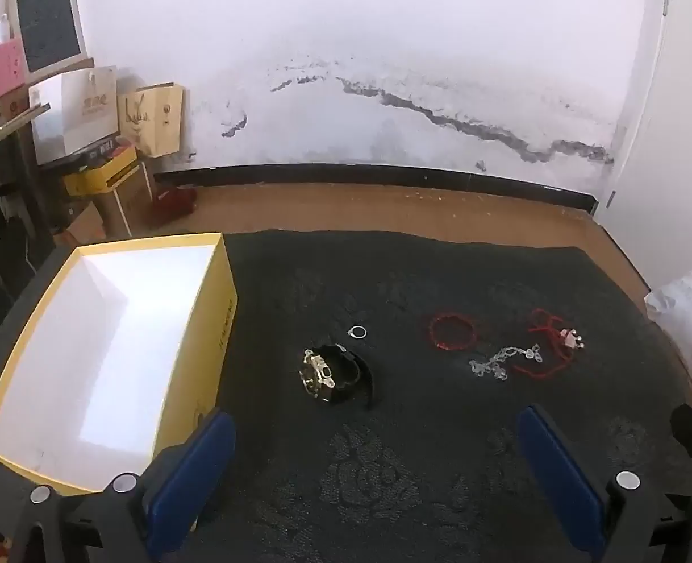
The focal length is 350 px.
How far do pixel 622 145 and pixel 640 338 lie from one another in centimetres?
156.9

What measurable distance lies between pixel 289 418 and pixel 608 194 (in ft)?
6.539

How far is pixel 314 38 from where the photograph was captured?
1238 millimetres

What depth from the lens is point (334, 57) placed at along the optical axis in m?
1.301

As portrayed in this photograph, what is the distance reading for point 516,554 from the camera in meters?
0.217

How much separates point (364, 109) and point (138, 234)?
1.170 m

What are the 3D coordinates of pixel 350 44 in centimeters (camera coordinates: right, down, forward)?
(-0.2, -103.0, 125.9)

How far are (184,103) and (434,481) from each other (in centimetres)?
177.1

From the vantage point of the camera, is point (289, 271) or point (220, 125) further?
point (220, 125)

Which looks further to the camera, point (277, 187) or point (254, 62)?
point (277, 187)

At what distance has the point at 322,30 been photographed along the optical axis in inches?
47.89

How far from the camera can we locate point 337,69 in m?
1.340

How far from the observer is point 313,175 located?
1.674 meters

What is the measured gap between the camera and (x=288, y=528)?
24.9 centimetres

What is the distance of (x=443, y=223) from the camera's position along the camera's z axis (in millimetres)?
1467

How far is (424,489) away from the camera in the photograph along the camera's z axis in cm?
27.7

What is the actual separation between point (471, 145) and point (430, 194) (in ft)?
1.069

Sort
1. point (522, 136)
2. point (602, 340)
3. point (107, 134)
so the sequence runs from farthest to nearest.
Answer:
point (522, 136), point (107, 134), point (602, 340)

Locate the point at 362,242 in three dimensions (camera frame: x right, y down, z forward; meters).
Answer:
(0.026, -0.063, 0.565)

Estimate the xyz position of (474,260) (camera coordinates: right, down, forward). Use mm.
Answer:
(208, -37, 541)

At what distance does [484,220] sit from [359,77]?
87.0cm

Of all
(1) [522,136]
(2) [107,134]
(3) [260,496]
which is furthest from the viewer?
(1) [522,136]

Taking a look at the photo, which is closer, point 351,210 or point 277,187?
point 351,210
